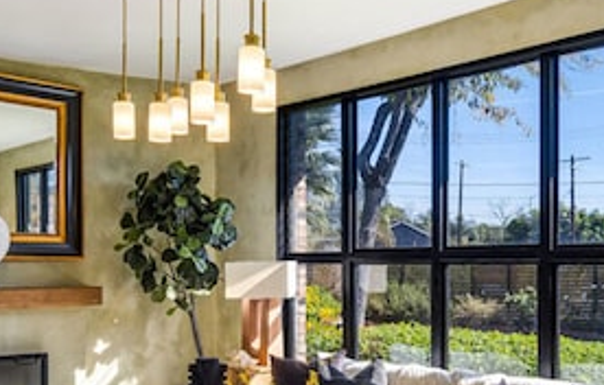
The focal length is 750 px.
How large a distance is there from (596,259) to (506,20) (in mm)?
1445

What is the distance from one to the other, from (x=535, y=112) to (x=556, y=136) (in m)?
0.21

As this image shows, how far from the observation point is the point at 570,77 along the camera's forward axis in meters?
4.12

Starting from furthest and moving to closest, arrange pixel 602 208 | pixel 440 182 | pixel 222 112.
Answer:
1. pixel 440 182
2. pixel 602 208
3. pixel 222 112

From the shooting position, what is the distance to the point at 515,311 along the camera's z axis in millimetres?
4213

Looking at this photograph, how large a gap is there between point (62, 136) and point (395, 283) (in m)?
2.68

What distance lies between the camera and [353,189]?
5230mm

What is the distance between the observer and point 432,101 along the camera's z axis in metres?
4.78

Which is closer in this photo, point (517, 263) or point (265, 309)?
point (517, 263)

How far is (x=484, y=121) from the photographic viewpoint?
451 cm

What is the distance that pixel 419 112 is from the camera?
4.88 meters

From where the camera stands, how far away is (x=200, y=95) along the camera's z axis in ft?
9.58

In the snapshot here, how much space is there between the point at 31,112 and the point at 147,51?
39.3 inches

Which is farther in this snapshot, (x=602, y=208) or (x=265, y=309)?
(x=265, y=309)

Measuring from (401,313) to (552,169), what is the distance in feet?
4.51

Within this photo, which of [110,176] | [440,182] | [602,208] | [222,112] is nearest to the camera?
[222,112]

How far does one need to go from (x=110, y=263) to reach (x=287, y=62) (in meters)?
2.04

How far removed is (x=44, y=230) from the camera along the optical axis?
5482 millimetres

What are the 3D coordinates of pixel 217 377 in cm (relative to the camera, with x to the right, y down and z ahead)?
(-41, 91, 363)

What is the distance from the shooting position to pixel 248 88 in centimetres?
276

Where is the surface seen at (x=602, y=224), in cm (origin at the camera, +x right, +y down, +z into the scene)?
(156, 17, 389)

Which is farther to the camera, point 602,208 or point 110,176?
point 110,176

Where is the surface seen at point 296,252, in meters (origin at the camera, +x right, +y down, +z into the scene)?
(-0.04, 0.46, 5.62)
